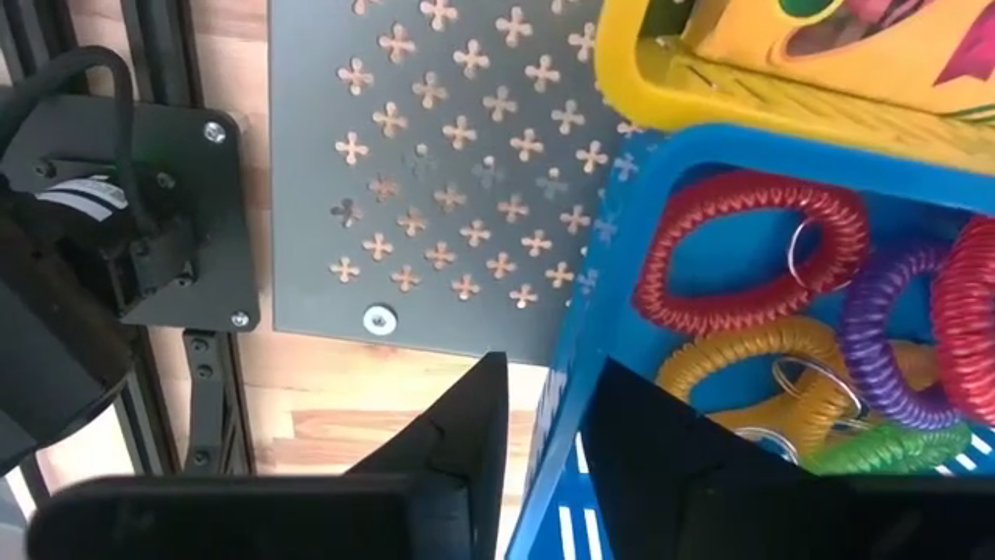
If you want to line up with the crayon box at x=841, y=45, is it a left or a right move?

Right, that's it.

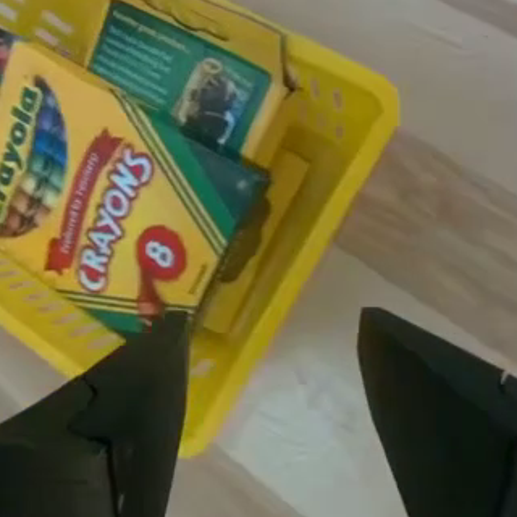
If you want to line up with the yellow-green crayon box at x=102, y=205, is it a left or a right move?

Left, that's it.

